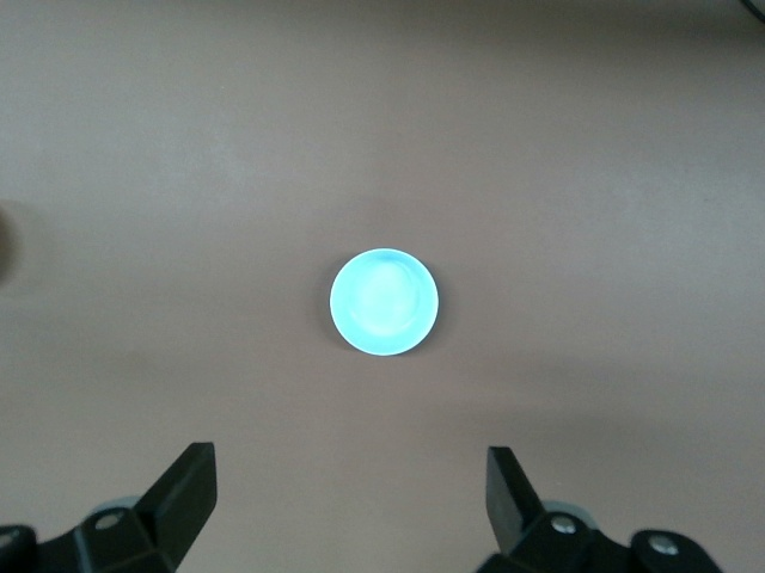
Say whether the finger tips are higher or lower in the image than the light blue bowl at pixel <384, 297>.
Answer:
Lower.
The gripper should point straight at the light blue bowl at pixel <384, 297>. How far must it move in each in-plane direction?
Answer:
Right: 0.5 in, up: 0.1 in.
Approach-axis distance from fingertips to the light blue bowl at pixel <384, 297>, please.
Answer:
About 15.5 in.
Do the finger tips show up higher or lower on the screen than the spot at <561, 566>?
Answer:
Higher.
